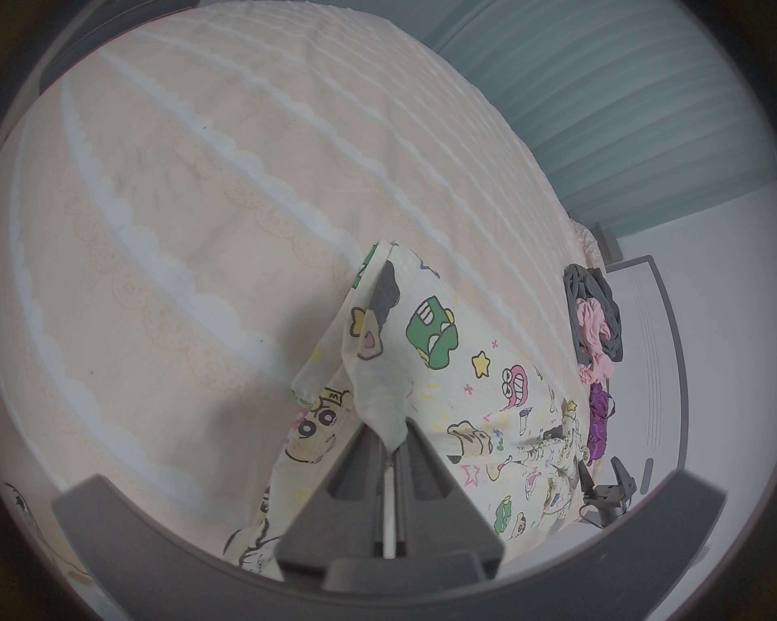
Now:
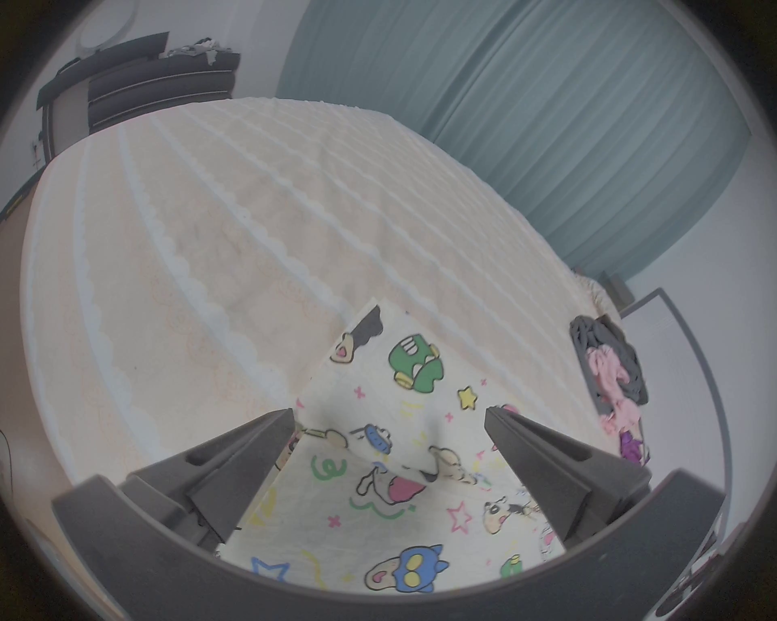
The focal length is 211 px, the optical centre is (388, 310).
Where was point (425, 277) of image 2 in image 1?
[438, 206]
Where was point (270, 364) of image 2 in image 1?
[258, 333]
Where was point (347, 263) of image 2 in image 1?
[347, 183]
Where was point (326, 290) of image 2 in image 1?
[322, 221]
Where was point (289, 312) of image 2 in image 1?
[274, 255]
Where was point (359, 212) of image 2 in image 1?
[358, 118]
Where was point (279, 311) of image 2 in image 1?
[261, 255]
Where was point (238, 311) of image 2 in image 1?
[203, 263]
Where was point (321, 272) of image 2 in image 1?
[314, 195]
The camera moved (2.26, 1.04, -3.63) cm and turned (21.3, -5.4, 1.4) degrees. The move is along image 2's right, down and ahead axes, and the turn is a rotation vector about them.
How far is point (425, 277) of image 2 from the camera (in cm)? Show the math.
Match in image 1: (438, 206)
Lens distortion: too large to triangulate
Estimated depth ≈ 24.3 cm
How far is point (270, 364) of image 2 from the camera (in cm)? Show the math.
Match in image 1: (258, 333)
Lens distortion: too large to triangulate
Estimated depth ≈ 12.1 cm
